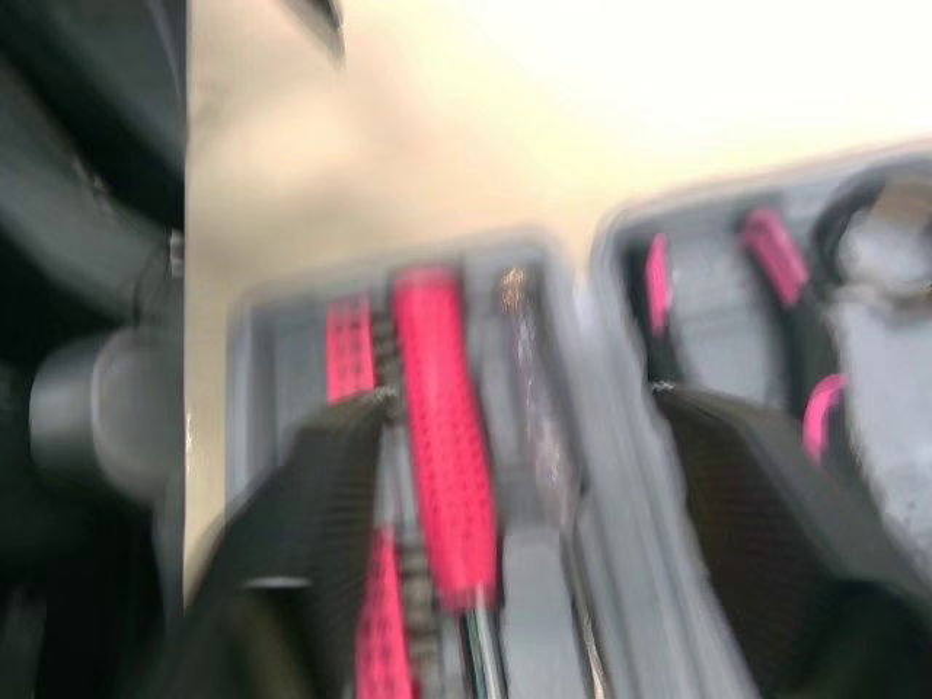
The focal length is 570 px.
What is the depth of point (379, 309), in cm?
20.0
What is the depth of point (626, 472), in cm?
16.2
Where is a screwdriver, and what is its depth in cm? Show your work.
Location: (447, 447)
Endpoints: (418, 490), (489, 480)
Size in the image = √((489 − 418)² + (490 − 480)²) = 72 px
Physical size ≈ 2.1 cm
Depth = focal length × physical size ÷ size in the image = 570 × 2.1 ÷ 72 = 16.6 cm
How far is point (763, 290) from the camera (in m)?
0.178
